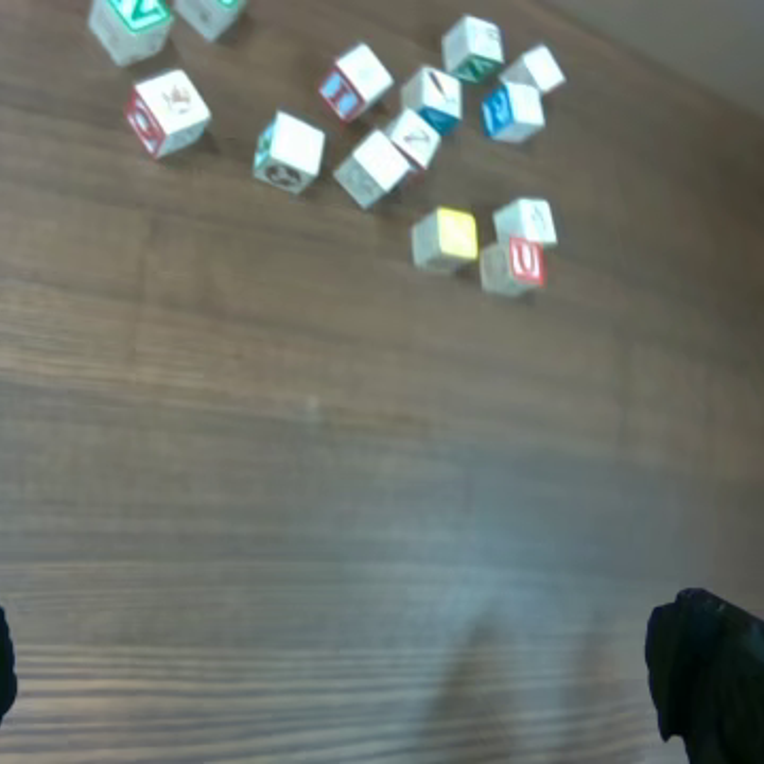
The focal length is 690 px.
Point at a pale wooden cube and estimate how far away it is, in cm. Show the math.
Pixel: (166, 109)
Opposite edges: (137, 131), (195, 93)
Size in the image = sqrt((195 - 137)^2 + (131 - 93)^2) = 69 px
True size ≈ 3.8 cm
Depth = focal length * true size / size in the image = 690 * 3.8 / 69 = 38.0 cm
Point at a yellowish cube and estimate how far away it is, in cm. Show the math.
Pixel: (446, 247)
Opposite edges: (412, 240), (476, 240)
Size in the image = 476 - 412 = 64 px
True size ≈ 4.1 cm
Depth = focal length * true size / size in the image = 690 * 4.1 / 64 = 44.2 cm
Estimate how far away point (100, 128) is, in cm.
37.1
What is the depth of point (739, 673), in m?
0.079
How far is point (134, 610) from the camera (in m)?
0.333
